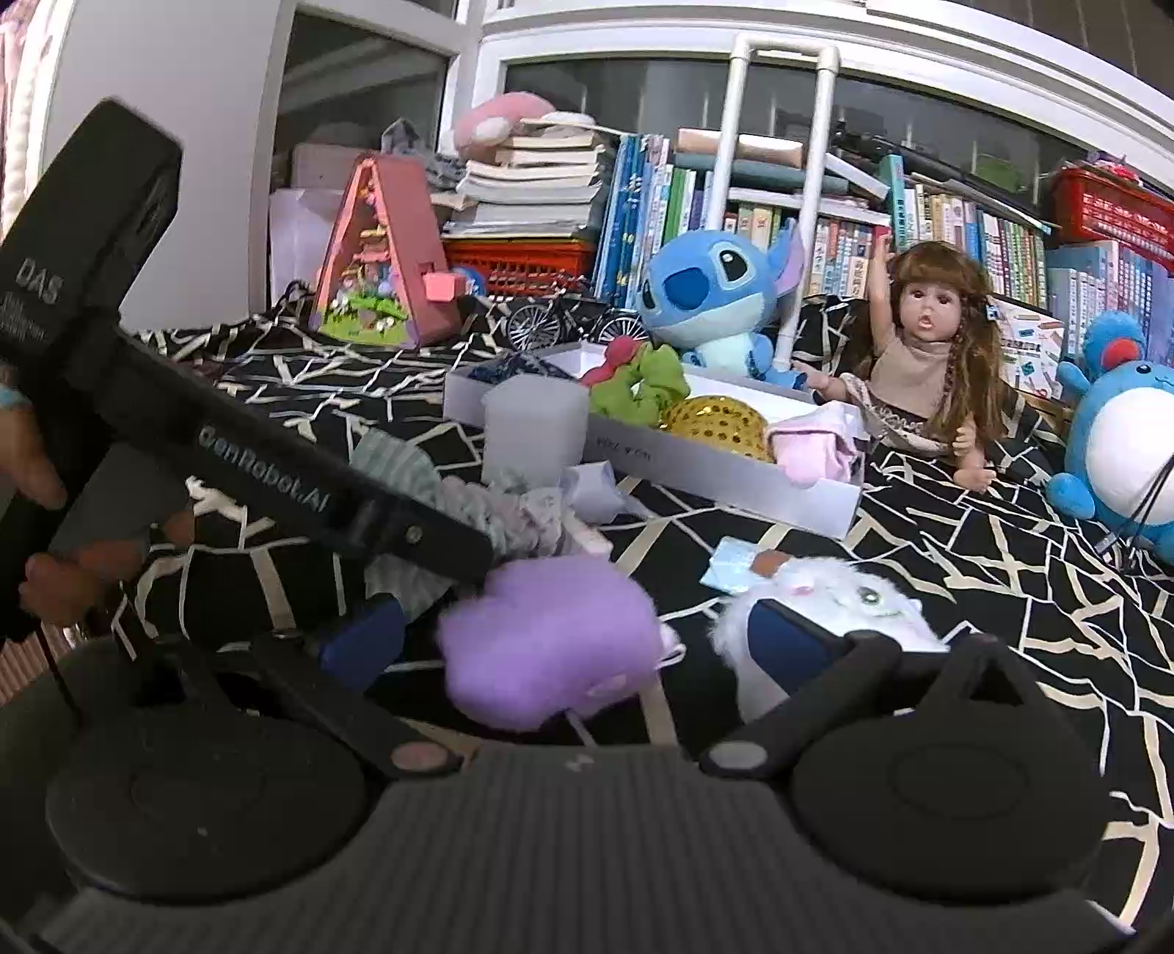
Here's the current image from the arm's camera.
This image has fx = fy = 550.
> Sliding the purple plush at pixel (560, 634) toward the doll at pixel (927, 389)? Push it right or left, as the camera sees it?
right
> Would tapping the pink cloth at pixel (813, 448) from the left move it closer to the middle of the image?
no
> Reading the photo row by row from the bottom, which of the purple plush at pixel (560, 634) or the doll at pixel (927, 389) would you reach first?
the purple plush
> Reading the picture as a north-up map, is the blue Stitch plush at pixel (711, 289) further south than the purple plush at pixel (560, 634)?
no
